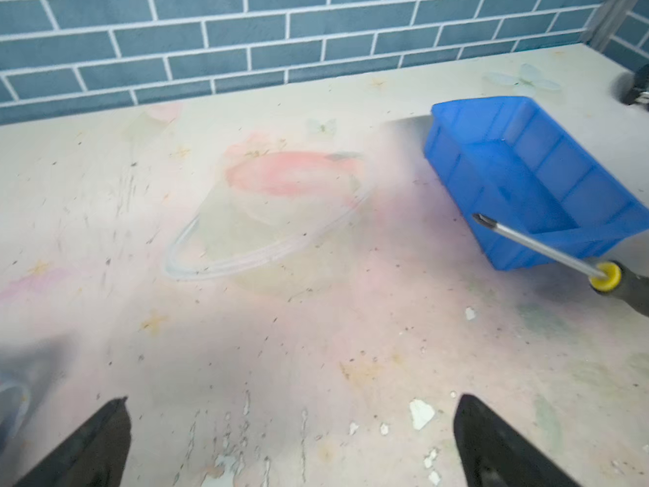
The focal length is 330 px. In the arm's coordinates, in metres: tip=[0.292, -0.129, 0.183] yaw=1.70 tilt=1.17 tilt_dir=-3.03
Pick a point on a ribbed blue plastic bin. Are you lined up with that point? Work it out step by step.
Ribbed blue plastic bin: at (515, 171)
Spot straight below the gripper: (279, 465)
Error right in the picture ≈ 0.286 m
Error up in the picture ≈ 0.272 m
Picture right, in the arm's axes = (cos(yaw), sin(yaw)) = (cos(1.70), sin(1.70)) = (-0.129, 0.992)
Picture up, in the arm's axes = (-sin(yaw), cos(yaw)) = (-0.992, -0.129)
Move = error right * picture right + error up * picture up = 0.286 * (-0.129, 0.992) + 0.272 * (-0.992, -0.129) = (-0.307, 0.249) m
New position = tip + move = (0.292, -0.129) + (-0.307, 0.249) = (-0.015, 0.120) m
Distance to move = sqrt((-0.307)^2 + 0.249^2) = 0.395 m
Lined up (within 0.02 m)? 0.395 >= 0.02, so no
